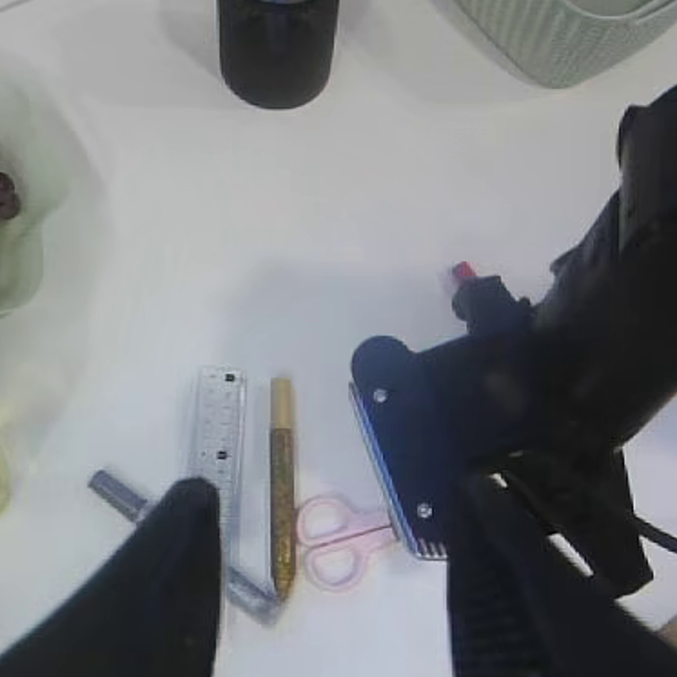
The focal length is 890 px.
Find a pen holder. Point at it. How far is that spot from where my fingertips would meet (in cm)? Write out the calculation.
Where the fingertips would meet: pixel (338, 539), depth ≈ 12.0 cm
Pen holder: pixel (278, 11), depth ≈ 53.5 cm
Forward = object depth - fingertip depth = 53.5 - 12.0 = 41.5 cm
Right of the fingertips ≈ -2.8 cm
Down from the fingertips ≈ -20.6 cm
Distance = √(forward² + right² + down²) = √(41.5² + (-2.8)² + (-20.6)²) = 46.4 cm
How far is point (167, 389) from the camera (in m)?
0.54
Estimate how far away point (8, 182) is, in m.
0.53
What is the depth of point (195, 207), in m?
0.59
